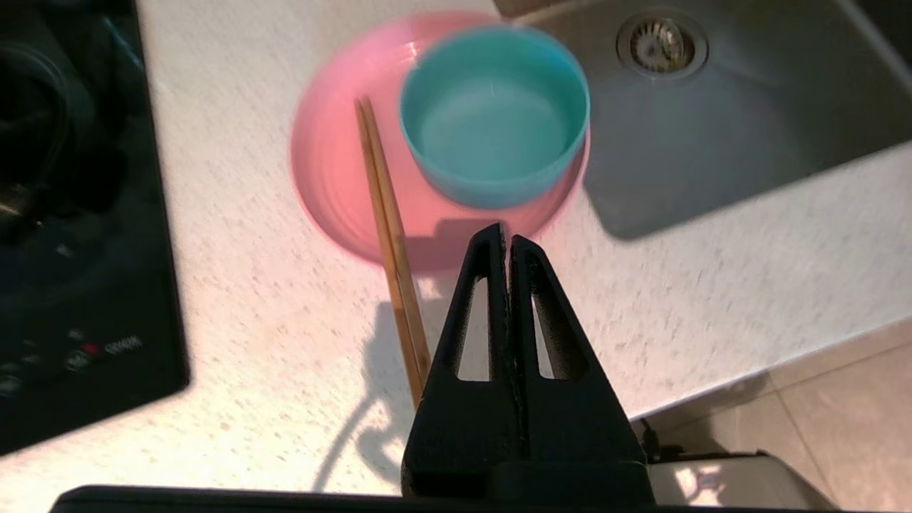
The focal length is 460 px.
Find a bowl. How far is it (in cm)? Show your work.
Position in the image: (495, 90)
Opposite edges: (460, 33), (536, 197)
Size in pixels = sqrt((536 - 460)**2 + (197 - 33)**2) = 181 px
True size ~ 12.1 cm
Depth = focal length * true size / size in pixels = 460 * 12.1 / 181 = 30.8 cm
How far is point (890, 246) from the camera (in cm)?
28.9
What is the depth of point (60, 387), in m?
0.31
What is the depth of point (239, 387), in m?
0.30
